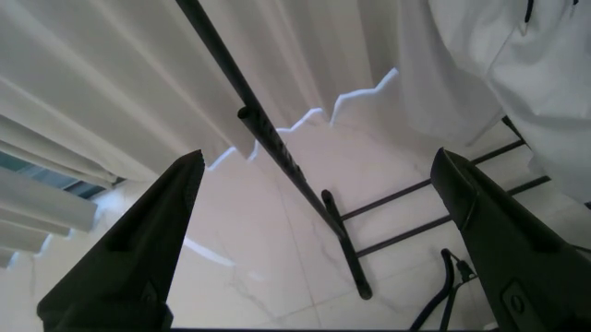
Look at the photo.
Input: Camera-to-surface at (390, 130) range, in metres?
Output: 1.25
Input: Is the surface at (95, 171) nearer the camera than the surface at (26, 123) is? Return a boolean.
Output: false
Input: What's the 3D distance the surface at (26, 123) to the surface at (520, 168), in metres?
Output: 1.73
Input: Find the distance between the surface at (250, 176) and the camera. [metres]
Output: 1.37
